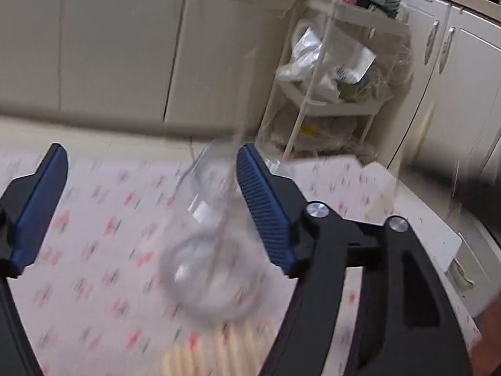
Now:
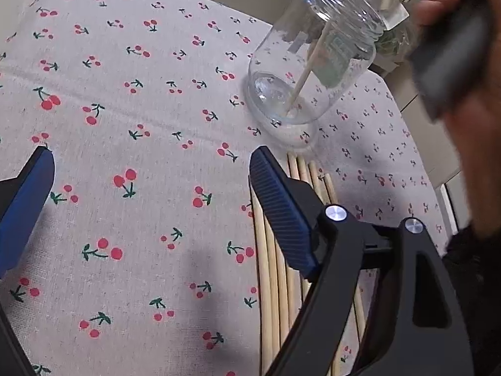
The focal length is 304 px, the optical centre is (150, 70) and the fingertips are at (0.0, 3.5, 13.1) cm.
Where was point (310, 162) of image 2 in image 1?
[244, 323]
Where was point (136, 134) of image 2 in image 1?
[44, 344]
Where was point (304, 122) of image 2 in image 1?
[237, 279]
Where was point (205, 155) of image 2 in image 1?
[114, 352]
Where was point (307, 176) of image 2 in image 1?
[238, 342]
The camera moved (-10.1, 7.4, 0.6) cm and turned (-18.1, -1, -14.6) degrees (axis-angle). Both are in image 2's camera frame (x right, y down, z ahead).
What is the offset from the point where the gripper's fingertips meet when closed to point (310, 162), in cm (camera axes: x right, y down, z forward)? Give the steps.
Match in image 1: (244, 323)
Lens distortion: too large to triangulate
Depth ≈ 22.0 cm
Right of the camera ≈ 13.4 cm
Down from the camera ≈ 7.7 cm
From the fingertips = (right, down, depth) - fingertips = (13.4, 7.7, 22.0) - (0.0, 3.5, 13.1) = (13.4, 4.2, 8.9) cm
Between the fingers? no
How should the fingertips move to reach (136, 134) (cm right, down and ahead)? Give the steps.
Match in image 1: (44, 344)
Lens distortion: too large to triangulate
Depth ≈ 18.3 cm
Right of the camera = (x - centre x) * depth / focal length = (136 - 150) * 18.3 / 304 = -0.8 cm
Down from the camera = (y - centre y) * depth / focal length = (134 - 70) * 18.3 / 304 = 3.9 cm
From the fingertips = (right, down, depth) - fingertips = (-0.8, 3.9, 18.3) - (0.0, 3.5, 13.1) = (-0.8, 0.4, 5.2) cm
Between the fingers? no
